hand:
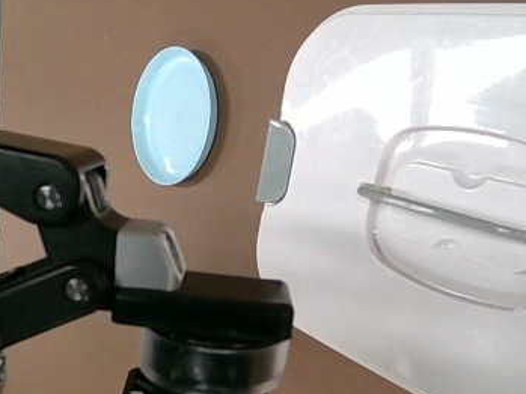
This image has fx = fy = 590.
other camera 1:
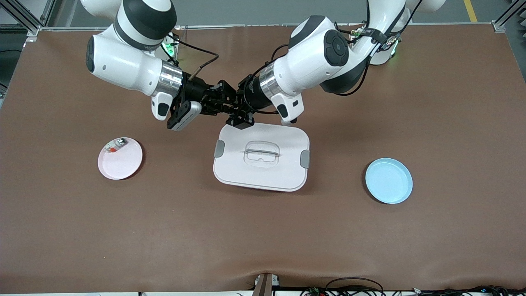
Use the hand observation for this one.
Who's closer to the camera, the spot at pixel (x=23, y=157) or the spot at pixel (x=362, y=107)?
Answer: The spot at pixel (x=23, y=157), it seems.
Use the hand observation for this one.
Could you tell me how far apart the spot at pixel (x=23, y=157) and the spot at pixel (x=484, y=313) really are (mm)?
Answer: Close to 290 mm.
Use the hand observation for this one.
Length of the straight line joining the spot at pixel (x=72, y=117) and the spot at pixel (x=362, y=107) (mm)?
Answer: Roughly 741 mm.
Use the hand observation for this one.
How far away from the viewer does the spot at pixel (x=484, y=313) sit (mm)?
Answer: Somewhere near 332 mm.
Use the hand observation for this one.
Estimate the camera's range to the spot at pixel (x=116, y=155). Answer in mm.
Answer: That's 906 mm.
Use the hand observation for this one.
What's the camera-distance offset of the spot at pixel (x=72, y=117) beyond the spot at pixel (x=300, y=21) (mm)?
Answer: Just about 380 mm.
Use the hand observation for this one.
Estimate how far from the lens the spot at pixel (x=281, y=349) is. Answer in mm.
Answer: I'd say 128 mm.
